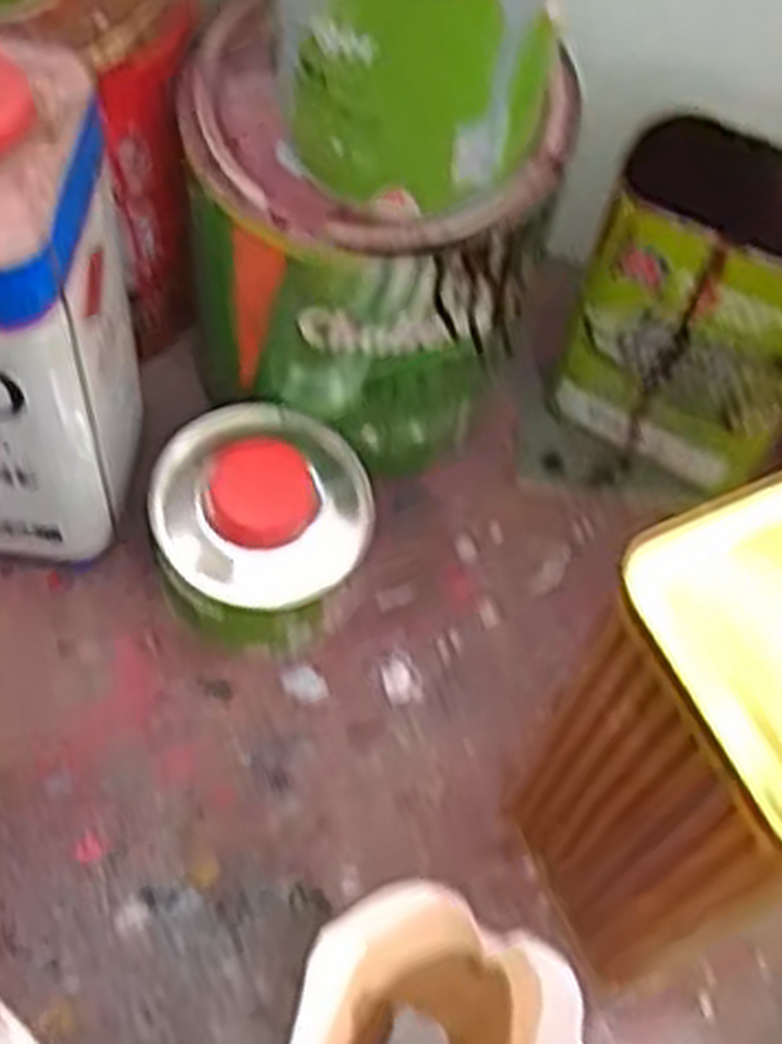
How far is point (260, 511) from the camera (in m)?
0.62
